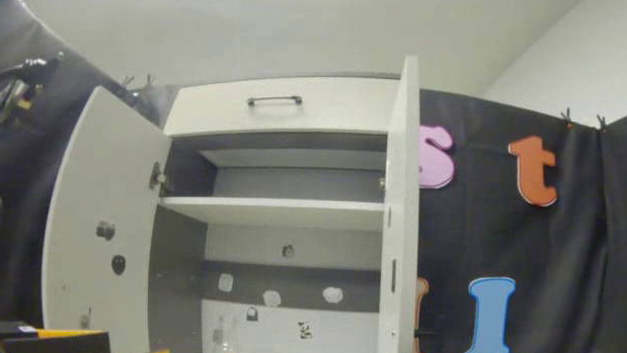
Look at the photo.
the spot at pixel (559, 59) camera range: 57.0 inches
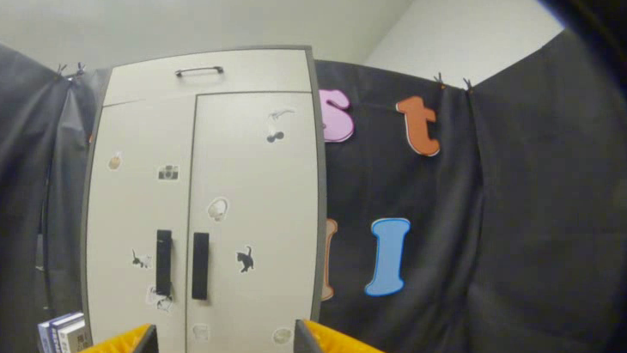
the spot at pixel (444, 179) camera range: 39.6 inches
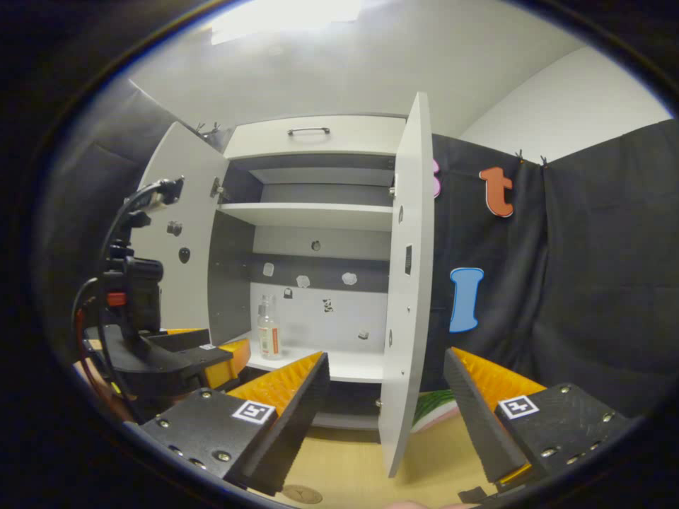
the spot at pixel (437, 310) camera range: 31.0 inches
